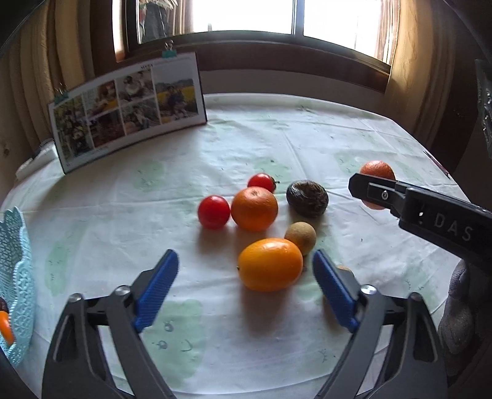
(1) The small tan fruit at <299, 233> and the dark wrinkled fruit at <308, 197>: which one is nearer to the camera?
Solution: The small tan fruit.
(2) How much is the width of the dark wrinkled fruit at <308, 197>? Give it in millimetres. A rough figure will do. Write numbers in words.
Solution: Forty-one millimetres.
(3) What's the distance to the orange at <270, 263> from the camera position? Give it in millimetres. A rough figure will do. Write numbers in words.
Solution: One hundred eleven millimetres.
